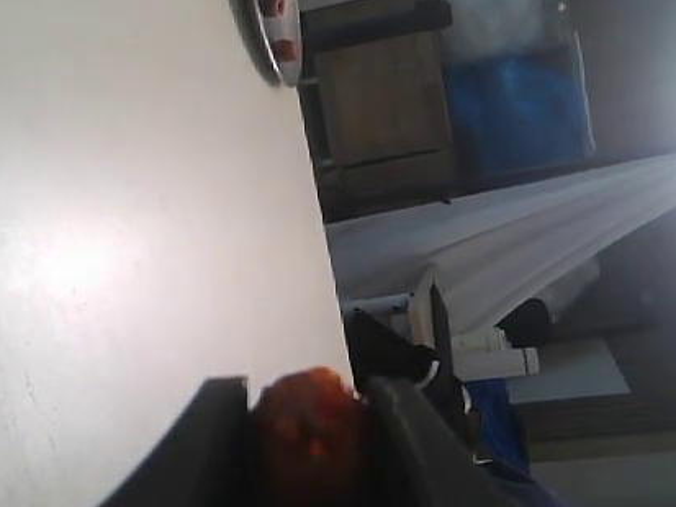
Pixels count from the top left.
**Question:** Taking depth into account, what's the distance between the held date at pixel <306, 480> and the spot at <554, 71> (m)?
**Answer:** ~3.68 m.

**Question:** Is the held date at pixel <306, 480> less than 0.2 m from the camera? Return a boolean.
**Answer:** True

**Question:** So how far away from us is the spot at <338, 197> in this picture (m)?
**Answer:** ~2.55 m.

**Question:** Estimate the camera's range to the spot at <554, 71>. I need it in m.
**Answer:** ~3.56 m.

